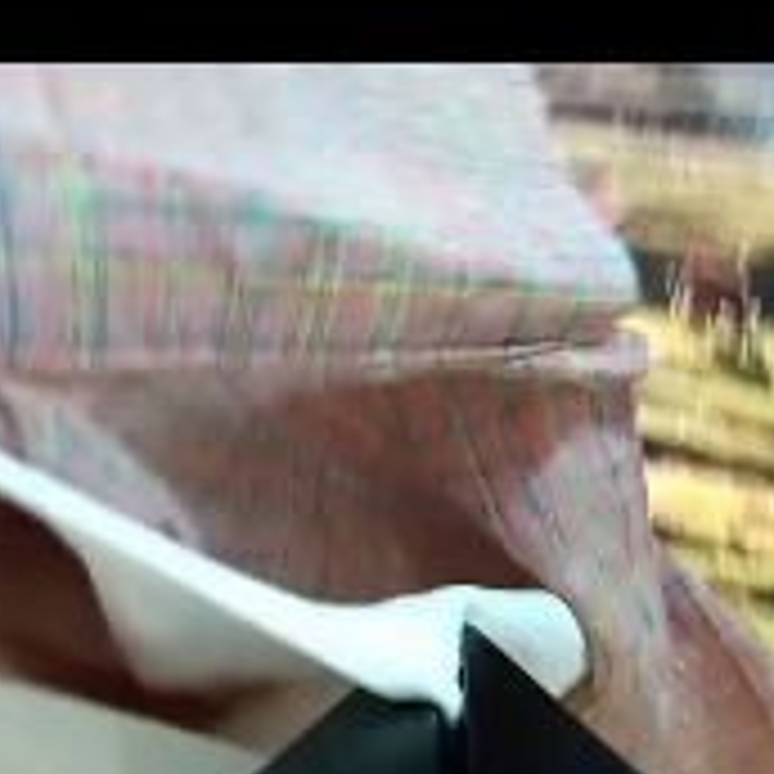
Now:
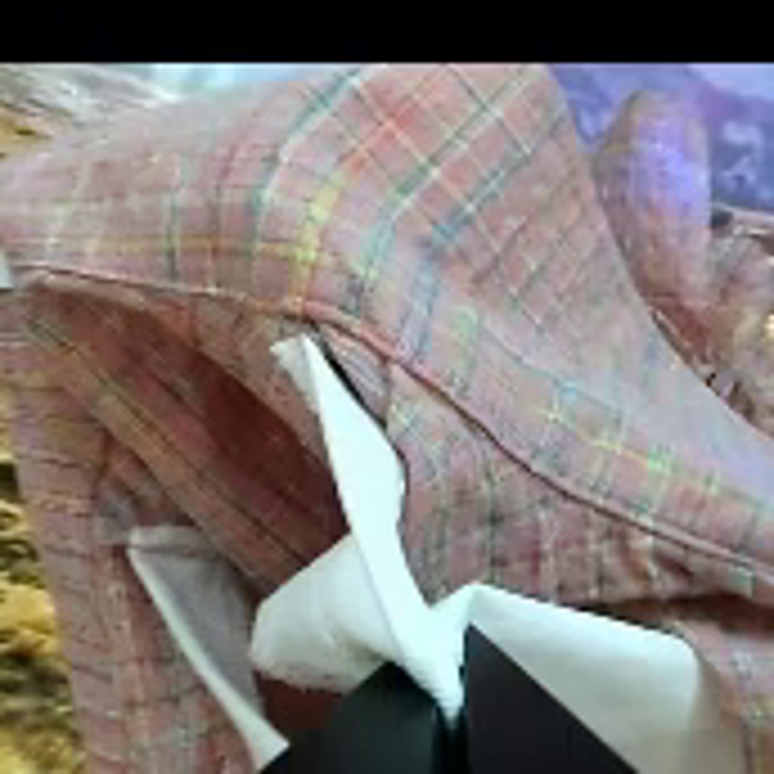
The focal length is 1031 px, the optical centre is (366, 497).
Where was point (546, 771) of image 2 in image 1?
on the gripper
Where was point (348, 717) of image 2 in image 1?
on the gripper
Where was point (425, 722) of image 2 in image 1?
on the gripper
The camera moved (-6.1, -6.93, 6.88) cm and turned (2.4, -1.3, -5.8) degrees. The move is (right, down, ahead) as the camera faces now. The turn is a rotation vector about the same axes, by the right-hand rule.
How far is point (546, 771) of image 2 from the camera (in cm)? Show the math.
Match in image 1: it moves with the camera, so can't triangulate
Depth ≈ 11.3 cm
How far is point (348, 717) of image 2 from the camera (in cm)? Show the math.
Match in image 1: it moves with the camera, so can't triangulate
Depth ≈ 12.7 cm
